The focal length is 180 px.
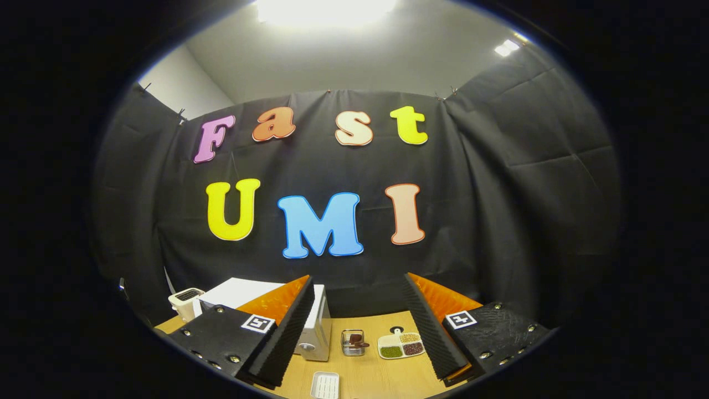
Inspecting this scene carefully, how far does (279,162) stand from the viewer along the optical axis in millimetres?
704

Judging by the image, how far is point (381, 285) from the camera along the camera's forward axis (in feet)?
2.237

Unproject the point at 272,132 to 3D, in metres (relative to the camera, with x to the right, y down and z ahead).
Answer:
(-0.392, -0.382, 0.710)

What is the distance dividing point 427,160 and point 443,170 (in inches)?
3.91

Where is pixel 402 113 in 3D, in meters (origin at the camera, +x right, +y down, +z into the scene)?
(0.260, -0.557, 0.833)

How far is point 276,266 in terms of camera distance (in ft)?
2.083

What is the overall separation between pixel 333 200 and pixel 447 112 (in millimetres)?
904

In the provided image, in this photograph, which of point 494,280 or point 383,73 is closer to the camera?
point 494,280

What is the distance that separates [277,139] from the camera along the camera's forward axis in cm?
71.2

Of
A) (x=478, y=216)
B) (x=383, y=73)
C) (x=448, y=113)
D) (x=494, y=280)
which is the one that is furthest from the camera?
(x=383, y=73)

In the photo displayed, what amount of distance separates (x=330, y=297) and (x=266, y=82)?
2.308 meters

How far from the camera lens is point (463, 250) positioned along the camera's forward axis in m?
0.698

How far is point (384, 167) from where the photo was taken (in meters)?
0.770

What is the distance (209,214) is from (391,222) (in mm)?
831

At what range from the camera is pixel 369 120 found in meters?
0.801

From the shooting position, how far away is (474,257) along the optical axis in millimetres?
676

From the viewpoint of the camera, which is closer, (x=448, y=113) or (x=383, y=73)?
(x=448, y=113)

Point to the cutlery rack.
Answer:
(351, 342)
